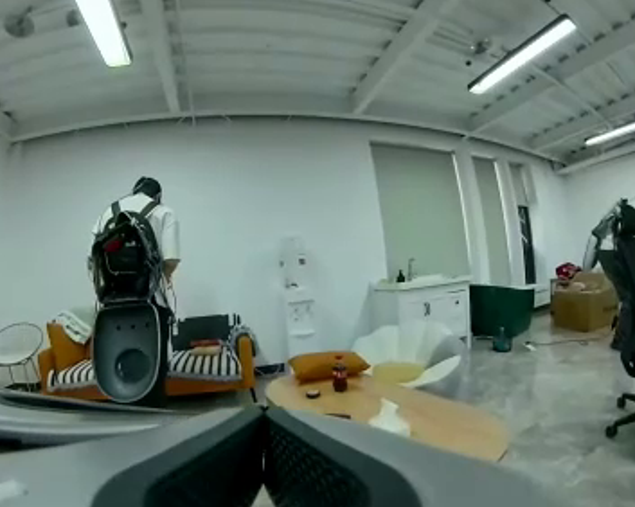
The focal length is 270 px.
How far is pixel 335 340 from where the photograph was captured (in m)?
2.692

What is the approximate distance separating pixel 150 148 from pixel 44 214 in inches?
50.22

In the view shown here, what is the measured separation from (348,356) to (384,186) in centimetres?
240.9

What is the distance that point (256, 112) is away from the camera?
2.543m

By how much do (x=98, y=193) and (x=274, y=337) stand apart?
7.341 ft

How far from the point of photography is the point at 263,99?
2.569 meters

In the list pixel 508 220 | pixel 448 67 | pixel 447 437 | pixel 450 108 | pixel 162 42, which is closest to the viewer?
pixel 447 437

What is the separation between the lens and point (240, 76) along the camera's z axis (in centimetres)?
224.6

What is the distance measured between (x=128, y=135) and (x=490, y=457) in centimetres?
334.7

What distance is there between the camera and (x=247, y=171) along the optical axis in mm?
2597

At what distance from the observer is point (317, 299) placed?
2.677 m

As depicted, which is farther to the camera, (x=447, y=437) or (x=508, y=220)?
(x=508, y=220)

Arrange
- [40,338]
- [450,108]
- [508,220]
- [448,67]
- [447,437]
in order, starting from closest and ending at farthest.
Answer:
1. [447,437]
2. [40,338]
3. [448,67]
4. [450,108]
5. [508,220]

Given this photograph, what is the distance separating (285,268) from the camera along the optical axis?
2389 millimetres

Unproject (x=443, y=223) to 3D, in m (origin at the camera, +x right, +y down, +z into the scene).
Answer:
(1.638, -0.394, 3.481)

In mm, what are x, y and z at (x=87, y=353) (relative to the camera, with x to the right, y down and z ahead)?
(-1900, 825, 1680)

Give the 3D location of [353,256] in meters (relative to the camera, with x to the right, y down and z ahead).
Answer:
(0.377, 0.026, 2.871)

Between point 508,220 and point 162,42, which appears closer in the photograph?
point 162,42

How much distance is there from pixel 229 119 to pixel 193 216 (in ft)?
3.633

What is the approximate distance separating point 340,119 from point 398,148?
2.755 feet

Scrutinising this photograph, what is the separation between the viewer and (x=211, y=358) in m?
1.817

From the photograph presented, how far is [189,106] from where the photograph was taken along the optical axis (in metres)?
2.294

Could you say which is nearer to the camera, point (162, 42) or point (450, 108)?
point (162, 42)
